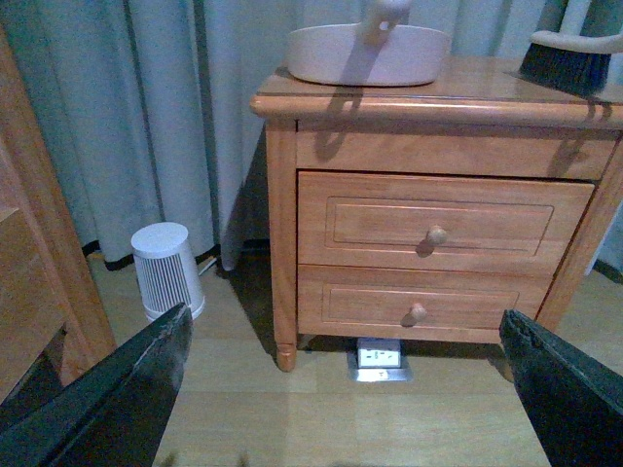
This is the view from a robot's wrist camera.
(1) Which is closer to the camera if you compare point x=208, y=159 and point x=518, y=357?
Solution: point x=518, y=357
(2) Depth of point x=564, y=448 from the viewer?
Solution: approx. 8.1 cm
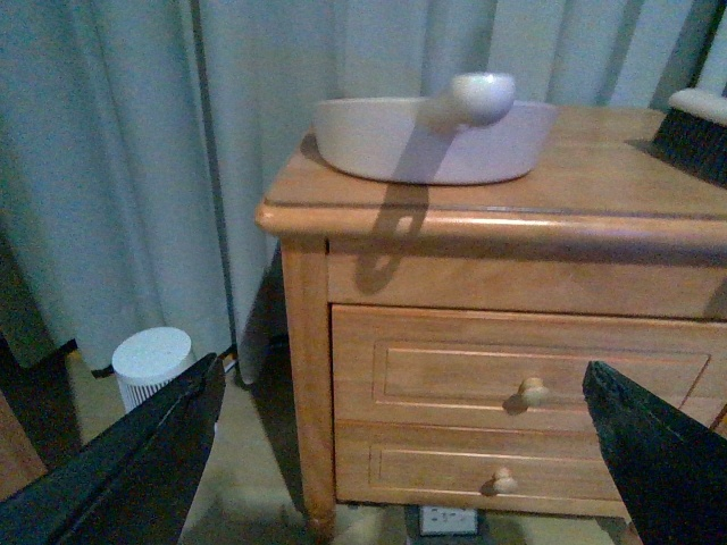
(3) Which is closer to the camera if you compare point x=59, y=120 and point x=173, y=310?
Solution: point x=59, y=120
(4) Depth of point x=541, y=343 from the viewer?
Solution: approx. 37.9 cm
